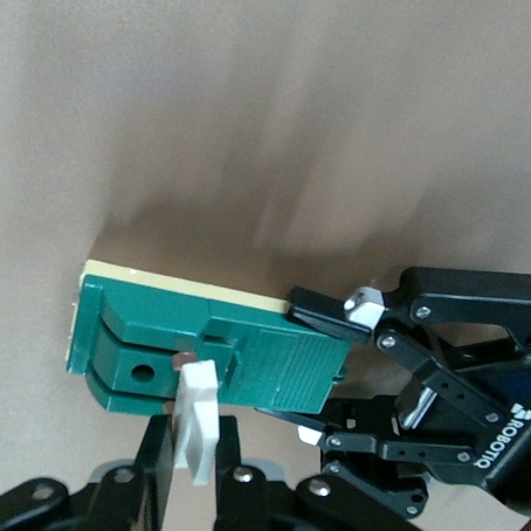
remaining stroke from the gripper tips to the block at (185, 345) (cm) = 0.8
gripper centering move for the block at (185, 345) (cm) = left 0.3, up 3.6
